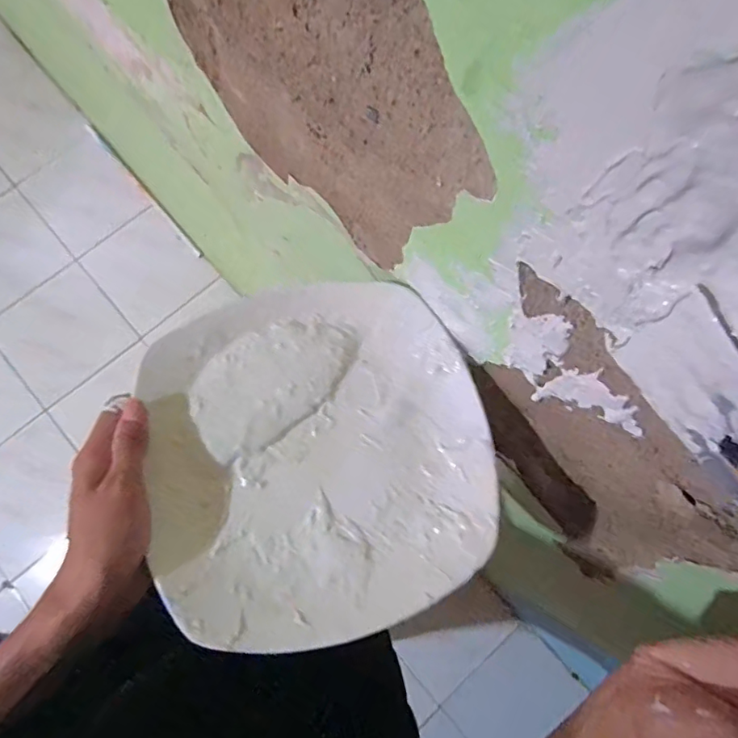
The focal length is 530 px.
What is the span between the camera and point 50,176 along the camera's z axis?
1581 millimetres

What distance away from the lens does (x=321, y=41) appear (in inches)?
11.14

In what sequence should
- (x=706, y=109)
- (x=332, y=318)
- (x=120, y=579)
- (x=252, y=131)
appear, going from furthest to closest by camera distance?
(x=252, y=131)
(x=332, y=318)
(x=120, y=579)
(x=706, y=109)

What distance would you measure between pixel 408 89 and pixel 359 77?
3.6 centimetres

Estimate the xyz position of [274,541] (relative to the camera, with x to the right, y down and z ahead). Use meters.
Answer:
(-0.063, 0.114, 0.355)

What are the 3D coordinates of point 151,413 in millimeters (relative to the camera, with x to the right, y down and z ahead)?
(-147, 30, 362)

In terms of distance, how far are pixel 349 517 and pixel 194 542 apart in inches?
4.01

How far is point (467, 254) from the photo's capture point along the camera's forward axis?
29.5 centimetres

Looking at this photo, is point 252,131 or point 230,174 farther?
point 230,174

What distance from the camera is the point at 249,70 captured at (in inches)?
14.04

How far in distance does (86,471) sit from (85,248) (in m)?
1.44

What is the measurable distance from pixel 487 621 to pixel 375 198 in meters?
1.25

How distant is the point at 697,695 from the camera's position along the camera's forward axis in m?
0.22

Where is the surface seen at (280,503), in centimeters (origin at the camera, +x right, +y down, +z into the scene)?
(-6.0, 9.1, 36.4)

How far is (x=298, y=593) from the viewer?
340mm

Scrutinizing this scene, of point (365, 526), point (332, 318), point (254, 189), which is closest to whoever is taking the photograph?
point (365, 526)

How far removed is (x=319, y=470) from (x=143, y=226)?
4.613 feet

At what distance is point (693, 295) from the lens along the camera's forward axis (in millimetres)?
184

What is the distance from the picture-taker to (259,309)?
15.63 inches

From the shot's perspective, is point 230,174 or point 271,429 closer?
point 271,429

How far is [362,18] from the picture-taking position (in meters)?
0.24

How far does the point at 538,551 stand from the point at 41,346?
4.659ft
